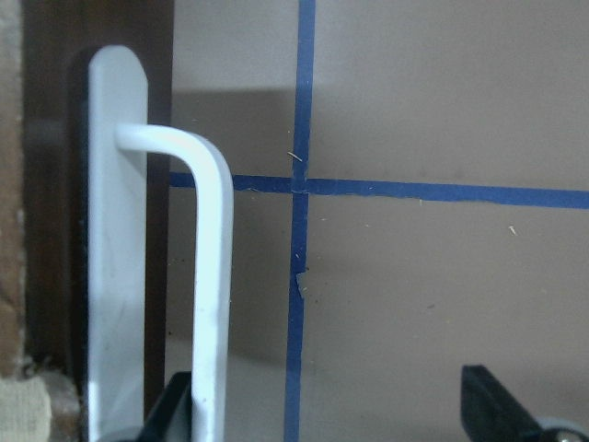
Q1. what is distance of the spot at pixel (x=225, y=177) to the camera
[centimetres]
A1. 12.9 centimeters.

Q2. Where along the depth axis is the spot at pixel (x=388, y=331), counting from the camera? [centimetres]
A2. 26.1 centimeters.

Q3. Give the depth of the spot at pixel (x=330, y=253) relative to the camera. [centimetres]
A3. 26.4 centimeters.

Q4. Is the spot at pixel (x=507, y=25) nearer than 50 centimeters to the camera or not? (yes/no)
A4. Yes.

